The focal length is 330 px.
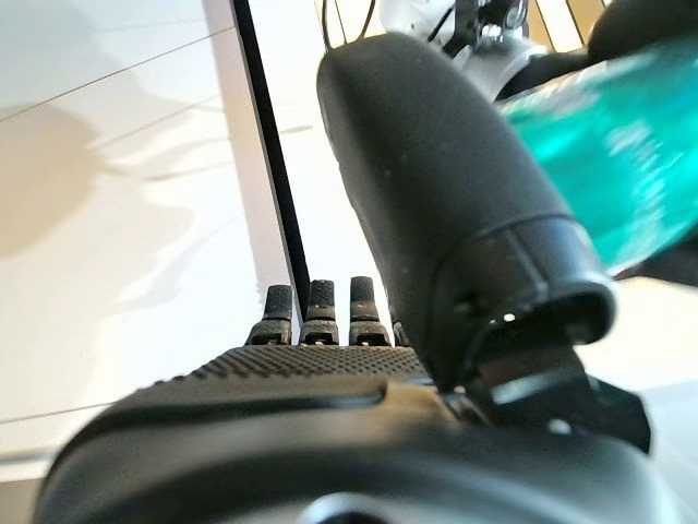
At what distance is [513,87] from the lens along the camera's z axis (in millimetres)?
204

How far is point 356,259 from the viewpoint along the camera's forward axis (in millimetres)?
343

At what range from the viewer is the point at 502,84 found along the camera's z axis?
202 mm

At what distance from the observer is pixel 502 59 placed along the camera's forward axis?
201 millimetres

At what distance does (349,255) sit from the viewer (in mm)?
344

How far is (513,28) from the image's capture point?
197 millimetres

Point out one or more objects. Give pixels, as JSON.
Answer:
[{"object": "can", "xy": [639, 154]}]
